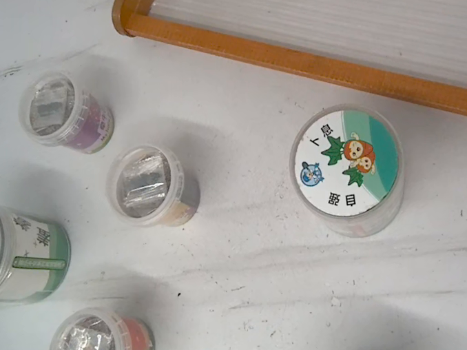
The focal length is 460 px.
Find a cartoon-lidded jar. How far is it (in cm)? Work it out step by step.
Pixel: (348, 175)
Endpoints: (291, 171), (403, 171)
Span in pixels = 403 - 291 = 112 px
Actual span ≈ 8.1 cm
Distance from the camera = focal length · actual span / span in pixels = 460 · 8.1 / 112 = 33.3 cm
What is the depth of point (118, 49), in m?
0.51
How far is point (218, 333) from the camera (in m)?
0.42
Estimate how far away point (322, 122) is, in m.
0.35
